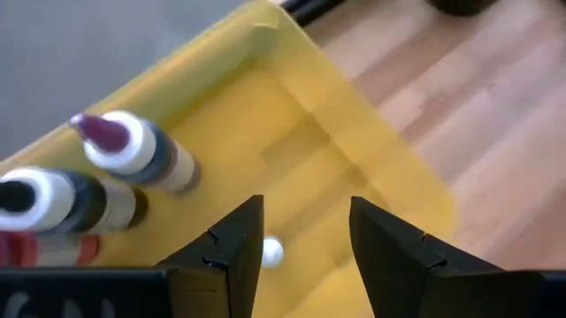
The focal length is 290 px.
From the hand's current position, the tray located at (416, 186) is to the right.
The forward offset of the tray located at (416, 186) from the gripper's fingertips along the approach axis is 5 inches.
